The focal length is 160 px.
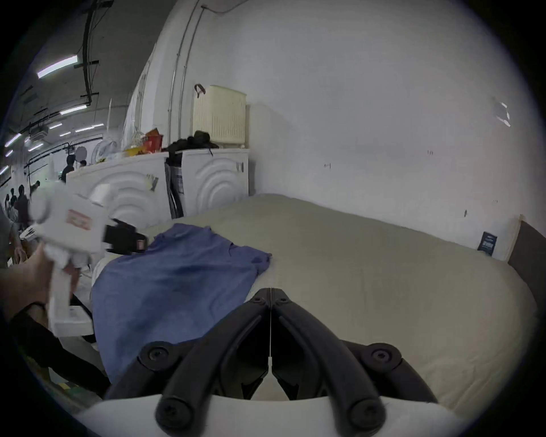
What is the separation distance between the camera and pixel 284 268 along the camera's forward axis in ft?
1.374

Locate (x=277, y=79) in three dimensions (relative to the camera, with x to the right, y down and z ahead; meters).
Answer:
(0.034, -1.100, 0.961)

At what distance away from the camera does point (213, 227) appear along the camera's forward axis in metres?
0.635

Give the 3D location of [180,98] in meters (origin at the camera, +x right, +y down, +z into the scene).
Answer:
(-1.010, -1.307, 1.240)

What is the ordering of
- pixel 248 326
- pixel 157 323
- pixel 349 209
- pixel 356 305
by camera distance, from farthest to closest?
pixel 349 209 → pixel 356 305 → pixel 157 323 → pixel 248 326

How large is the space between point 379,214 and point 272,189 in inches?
32.72

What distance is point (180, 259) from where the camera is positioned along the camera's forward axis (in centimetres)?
41.7

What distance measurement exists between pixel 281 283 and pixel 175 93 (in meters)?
2.015

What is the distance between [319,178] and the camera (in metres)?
1.045

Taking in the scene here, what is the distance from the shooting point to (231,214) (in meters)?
0.786

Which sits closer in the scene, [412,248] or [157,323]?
[157,323]

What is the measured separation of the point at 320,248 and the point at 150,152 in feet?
3.053

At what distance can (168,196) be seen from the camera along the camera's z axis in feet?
2.484

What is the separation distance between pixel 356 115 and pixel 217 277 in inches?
42.54

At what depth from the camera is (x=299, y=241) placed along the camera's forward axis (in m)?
0.563

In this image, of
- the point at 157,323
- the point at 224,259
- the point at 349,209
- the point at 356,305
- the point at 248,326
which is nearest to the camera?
the point at 248,326

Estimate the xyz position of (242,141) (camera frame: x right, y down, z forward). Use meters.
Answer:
(-0.252, -0.631, 1.202)

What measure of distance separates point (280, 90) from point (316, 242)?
1159mm

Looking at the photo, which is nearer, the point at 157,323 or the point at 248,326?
the point at 248,326

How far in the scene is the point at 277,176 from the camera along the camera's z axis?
123.8cm

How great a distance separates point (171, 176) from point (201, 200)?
243mm

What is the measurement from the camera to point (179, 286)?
33.1 cm

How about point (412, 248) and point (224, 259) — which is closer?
point (224, 259)
